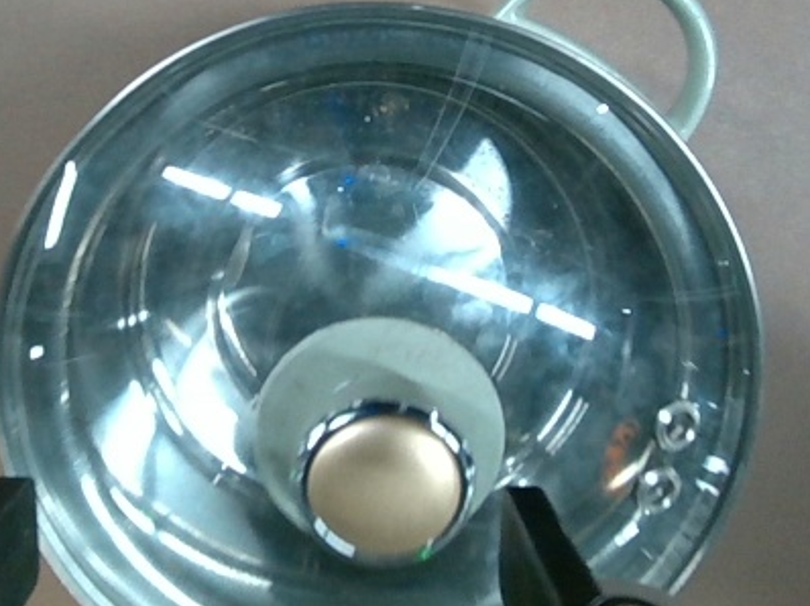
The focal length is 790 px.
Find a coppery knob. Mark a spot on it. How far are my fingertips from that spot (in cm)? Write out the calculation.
Where the fingertips would meet: at (270, 526), depth ~ 16.4 cm
Coppery knob: at (385, 482), depth ~ 18.7 cm
Forward = object depth - fingertip depth = 18.7 - 16.4 = 2.3 cm
Right of the fingertips ~ 2.6 cm
Down from the fingertips ~ -0.2 cm
Total distance = sqrt(forward**2 + right**2 + down**2) = sqrt(2.3**2 + 2.6**2 + (-0.2)**2) = 3.5 cm
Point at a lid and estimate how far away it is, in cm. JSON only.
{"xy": [273, 240], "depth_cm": 33.2}
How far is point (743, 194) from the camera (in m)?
0.36
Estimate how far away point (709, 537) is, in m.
0.24
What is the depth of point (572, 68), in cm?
22.7
